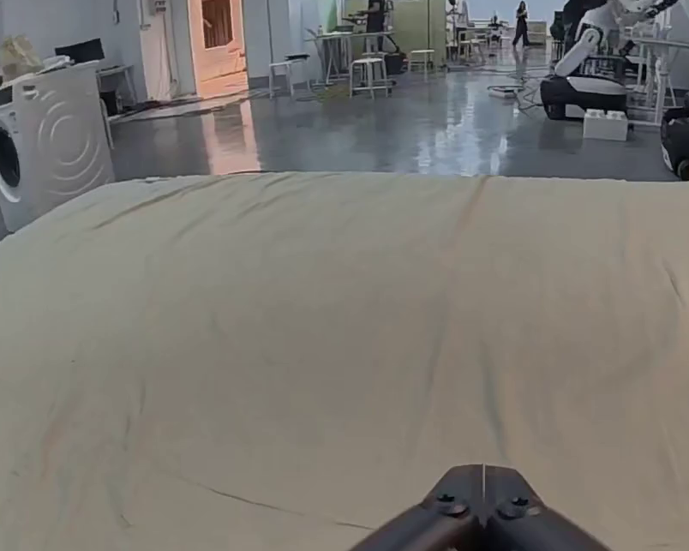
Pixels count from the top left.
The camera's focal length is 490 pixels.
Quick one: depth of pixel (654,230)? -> The distance between the lens and pixel (654,230) is 62.5 centimeters.
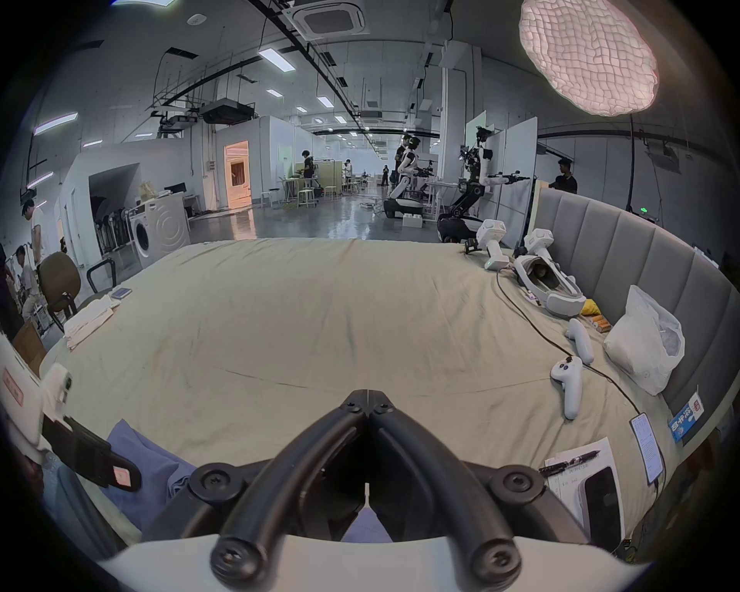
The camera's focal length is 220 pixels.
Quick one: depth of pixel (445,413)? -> The distance between the lens and pixel (445,413) is 26.9 centimeters.
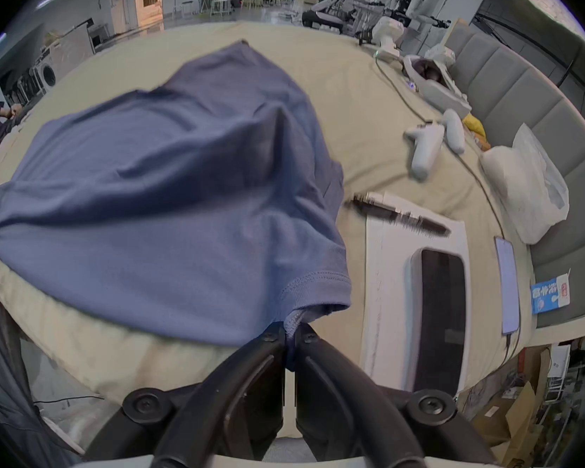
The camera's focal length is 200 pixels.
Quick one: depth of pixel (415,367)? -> The distance between the lens and pixel (415,367) is 12.6 centimeters.
